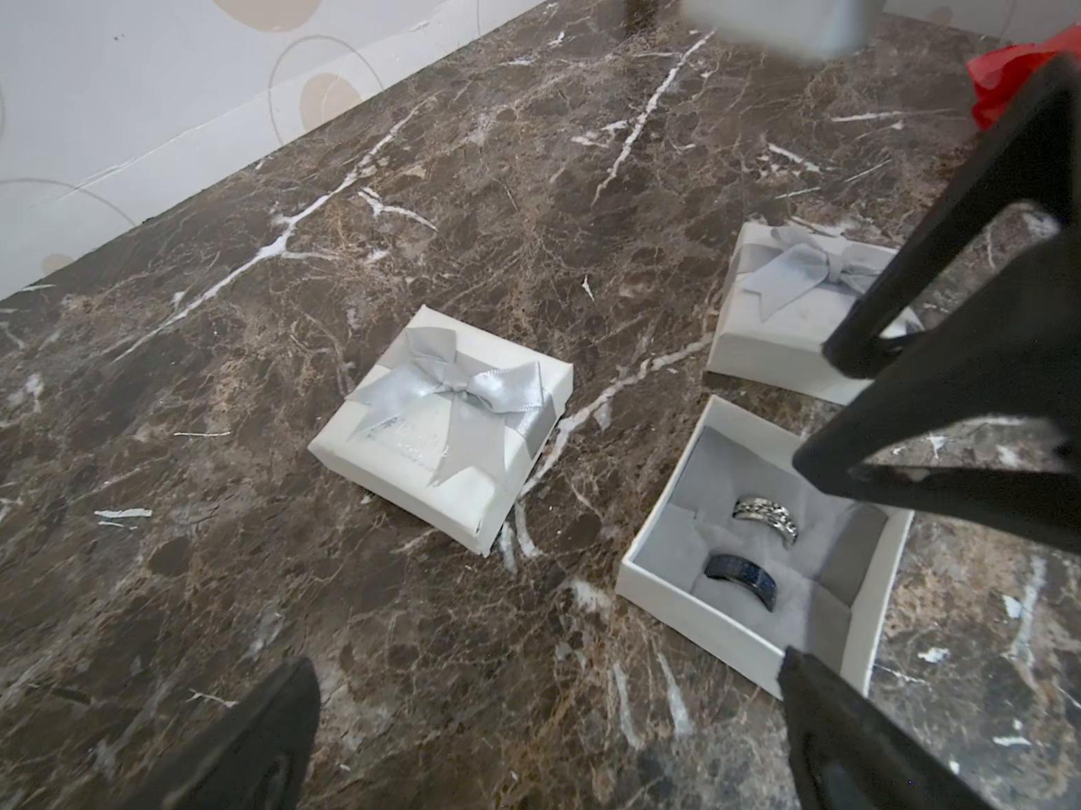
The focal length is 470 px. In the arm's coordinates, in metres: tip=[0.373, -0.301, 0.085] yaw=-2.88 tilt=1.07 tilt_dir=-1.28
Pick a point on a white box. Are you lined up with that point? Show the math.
White box: pixel (704, 624)
Where the gripper would land if it went straight down: (560, 709)
Gap right in the picture ≈ 0.047 m
Gap up in the picture ≈ 0.020 m
Picture right, in the arm's axes = (cos(yaw), sin(yaw)) = (cos(-2.88), sin(-2.88)) = (-0.966, -0.259)
Picture up, in the arm's axes = (-sin(yaw), cos(yaw)) = (0.259, -0.966)
Move = gap right · picture right + gap up · picture up = 0.047 · (-0.966, -0.259) + 0.020 · (0.259, -0.966) = (-0.040, -0.031) m
Target = tip + move = (0.373, -0.301) + (-0.040, -0.031) = (0.333, -0.332) m
Distance to move = √((-0.040)² + (-0.031)²) = 0.051 m
Lined up (within 0.02 m)? 0.051 ≥ 0.02, so no
